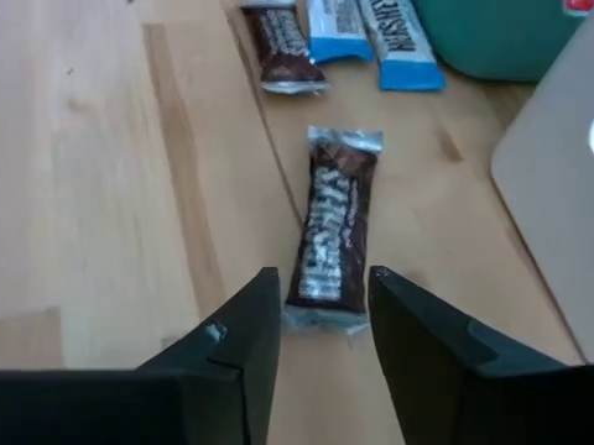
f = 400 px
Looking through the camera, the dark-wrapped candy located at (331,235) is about 144 mm away.
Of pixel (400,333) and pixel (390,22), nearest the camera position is pixel (400,333).
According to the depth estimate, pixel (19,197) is 149 mm from the camera.
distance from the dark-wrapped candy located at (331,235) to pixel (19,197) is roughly 116 mm
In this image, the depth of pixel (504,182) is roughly 177 mm.
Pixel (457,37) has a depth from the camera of 196 mm.
